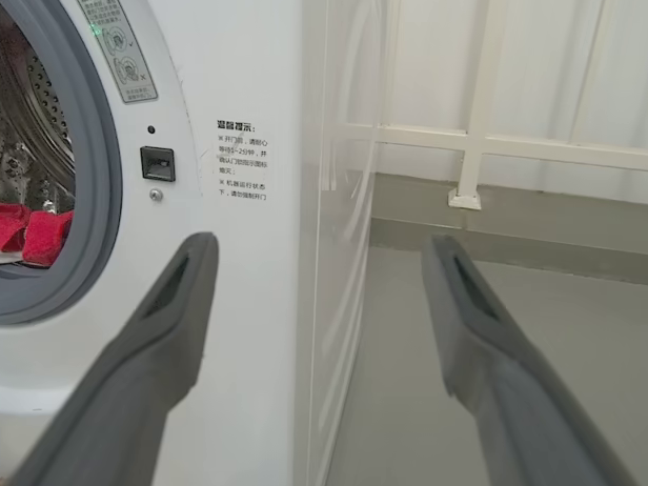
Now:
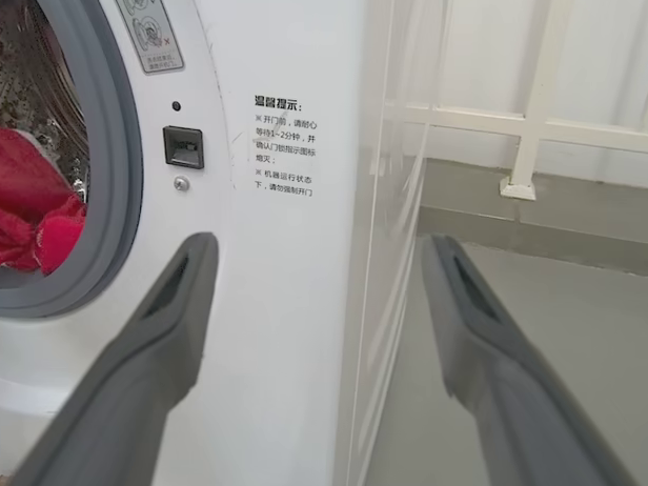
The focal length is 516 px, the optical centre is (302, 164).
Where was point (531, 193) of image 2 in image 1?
[477, 203]
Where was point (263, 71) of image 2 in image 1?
[223, 97]
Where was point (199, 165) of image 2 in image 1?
[171, 178]
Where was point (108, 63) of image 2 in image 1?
[91, 95]
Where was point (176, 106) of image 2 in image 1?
[151, 130]
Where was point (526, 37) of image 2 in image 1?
[467, 59]
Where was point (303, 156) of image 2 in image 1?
[257, 167]
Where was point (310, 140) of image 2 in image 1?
[263, 155]
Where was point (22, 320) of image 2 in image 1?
[7, 327]
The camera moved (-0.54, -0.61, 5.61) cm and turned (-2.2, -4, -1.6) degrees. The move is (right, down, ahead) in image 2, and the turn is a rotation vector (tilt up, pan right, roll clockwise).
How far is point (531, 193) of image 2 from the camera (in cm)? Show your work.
Same point in image 1: (477, 203)
Lens distortion: small
Corrected for the turn = (477, 203) rotated by (2.2, 4, 1.6) degrees = (517, 189)
Disparity in x = 517 - 531 = -14 px
Pixels from centre = 517 - 302 = 215 px
Depth = (focal length · move right - pixels from centre · move ahead) / disparity = (516 · (-0.54) - 215 · 5.61) / (-14) = (-278.64 - 1206.15) / (-14) = -1484.79 / (-14) = 106.1 cm
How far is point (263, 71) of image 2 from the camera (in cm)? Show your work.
Same point in image 1: (223, 97)
Lens distortion: small
Corrected for the turn = (223, 97) rotated by (2.2, 4, 1.6) degrees = (261, 76)
Disparity in y = 76 - 71 = 5 px, too small to triangulate
Depth ≈ 22.1 cm
